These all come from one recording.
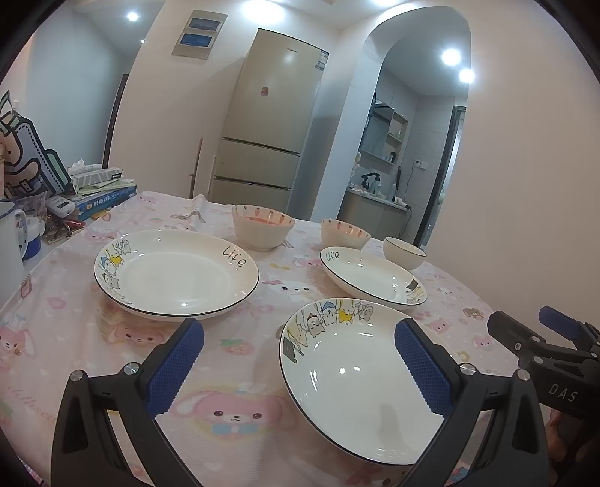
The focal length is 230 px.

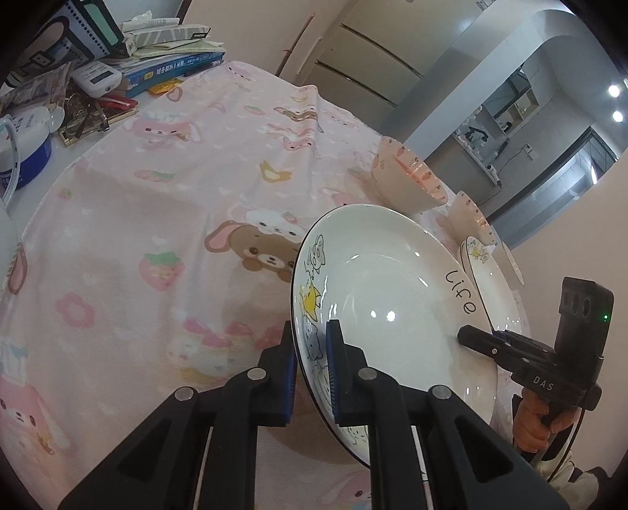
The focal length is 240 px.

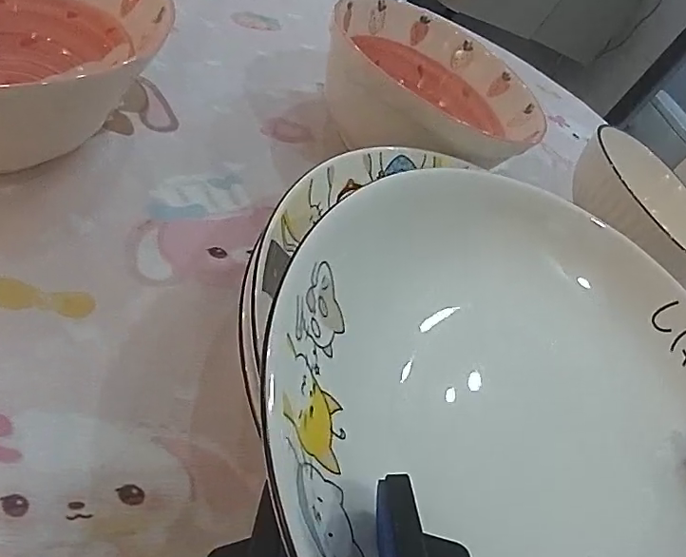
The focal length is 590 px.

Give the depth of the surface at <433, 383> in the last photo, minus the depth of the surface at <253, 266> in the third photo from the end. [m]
-0.12
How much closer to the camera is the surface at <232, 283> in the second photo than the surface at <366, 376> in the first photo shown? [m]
0.05
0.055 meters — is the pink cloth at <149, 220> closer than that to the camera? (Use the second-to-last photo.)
No
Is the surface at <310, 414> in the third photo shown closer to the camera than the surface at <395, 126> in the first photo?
Yes
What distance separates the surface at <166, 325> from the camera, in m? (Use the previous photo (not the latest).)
0.11
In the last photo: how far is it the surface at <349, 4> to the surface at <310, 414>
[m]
0.23
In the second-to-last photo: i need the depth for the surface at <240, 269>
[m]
0.15
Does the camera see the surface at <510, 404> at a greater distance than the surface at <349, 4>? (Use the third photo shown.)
No
